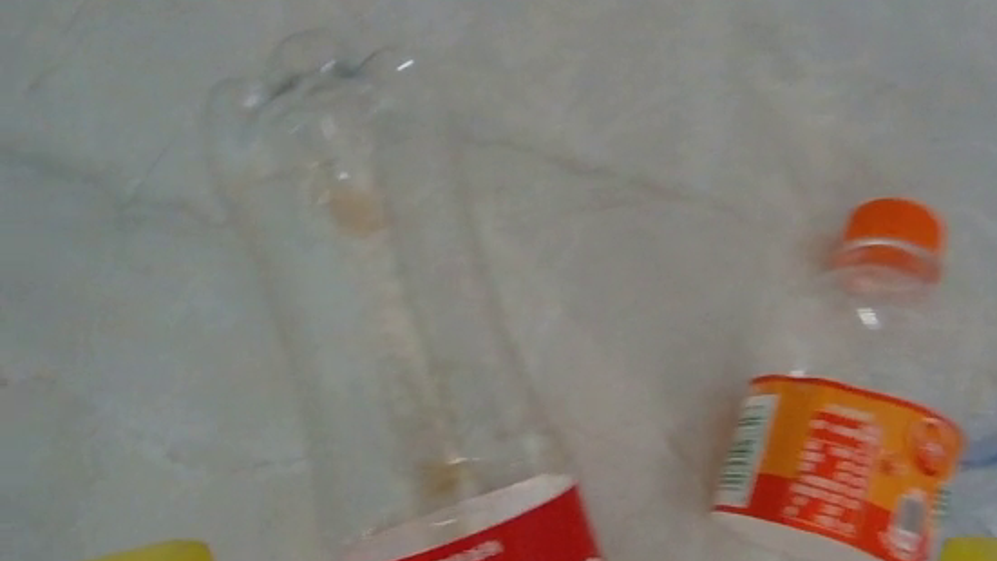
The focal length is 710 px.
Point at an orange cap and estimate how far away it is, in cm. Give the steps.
Location: (891, 232)
Edge pixels: (845, 228), (943, 244)
Size in pixels = √((943 − 845)² + (244 − 228)²) = 99 px
Real size ≈ 3.0 cm
Depth = focal length × real size ÷ size in pixels = 710 × 3.0 ÷ 99 = 21.5 cm
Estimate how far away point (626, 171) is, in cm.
23.4
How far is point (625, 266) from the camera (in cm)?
22.8
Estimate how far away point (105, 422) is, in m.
0.187
